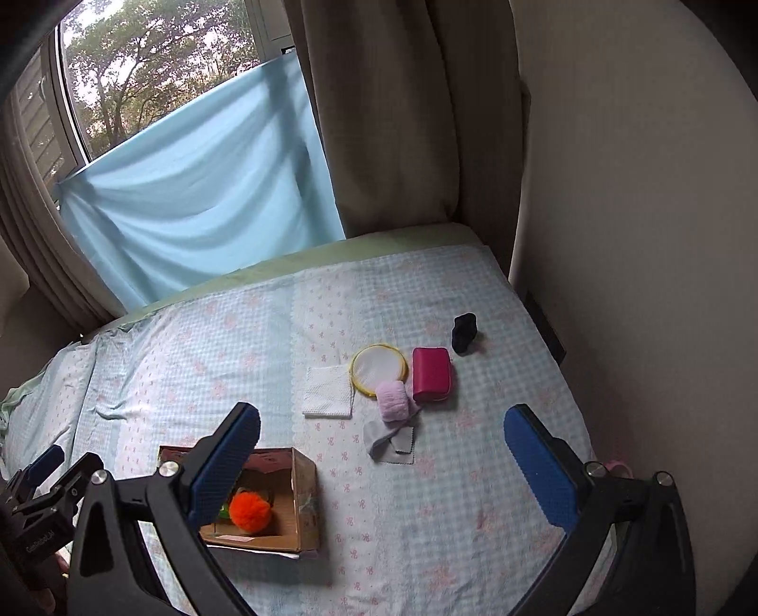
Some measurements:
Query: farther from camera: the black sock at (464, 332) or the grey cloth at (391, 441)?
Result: the black sock
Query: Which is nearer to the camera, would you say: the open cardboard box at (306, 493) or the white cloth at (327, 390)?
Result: The open cardboard box is nearer the lens.
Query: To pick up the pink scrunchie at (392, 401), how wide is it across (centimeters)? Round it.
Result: That'd be about 5 centimeters.
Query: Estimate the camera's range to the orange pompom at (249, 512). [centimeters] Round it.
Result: 38 centimeters.
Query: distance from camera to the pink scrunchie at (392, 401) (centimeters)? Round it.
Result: Approximately 48 centimeters.
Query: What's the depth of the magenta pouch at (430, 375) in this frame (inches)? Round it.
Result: The depth is 20 inches.
